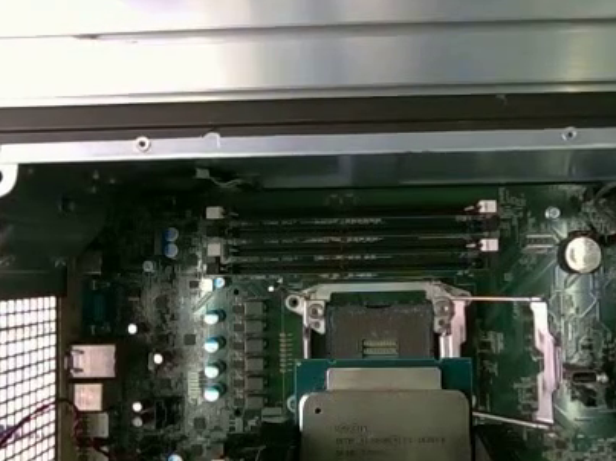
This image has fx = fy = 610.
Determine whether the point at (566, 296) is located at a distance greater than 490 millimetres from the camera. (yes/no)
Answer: no
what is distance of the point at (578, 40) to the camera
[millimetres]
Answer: 351
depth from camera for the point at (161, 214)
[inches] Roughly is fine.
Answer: 14
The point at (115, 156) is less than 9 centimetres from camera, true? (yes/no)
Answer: no
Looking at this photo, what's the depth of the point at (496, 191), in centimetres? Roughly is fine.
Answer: 33
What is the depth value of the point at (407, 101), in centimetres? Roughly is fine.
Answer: 19
